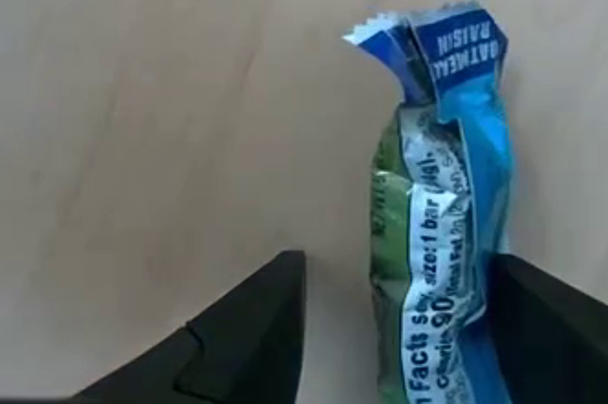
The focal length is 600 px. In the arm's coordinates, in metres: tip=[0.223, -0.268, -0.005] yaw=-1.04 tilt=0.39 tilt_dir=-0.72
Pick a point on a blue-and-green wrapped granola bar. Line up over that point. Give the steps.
Blue-and-green wrapped granola bar: pixel (438, 231)
Spot straight below the gripper: (406, 286)
Error right in the picture ≈ -0.004 m
Error up in the picture ≈ 0.016 m
Picture right, in the arm's axes = (cos(yaw), sin(yaw)) = (cos(-1.04), sin(-1.04)) = (0.506, -0.862)
Picture up, in the arm's axes = (-sin(yaw), cos(yaw)) = (0.862, 0.506)
Move = error right * picture right + error up * picture up = -0.004 * (0.506, -0.862) + 0.016 * (0.862, 0.506) = (0.012, 0.012) m
New position = tip + move = (0.223, -0.268) + (0.012, 0.012) = (0.235, -0.256) m
Length of the move = sqrt(0.012^2 + 0.012^2) = 0.017 m
Lined up before moving (within 0.02 m)? 0.017 < 0.02, so yes
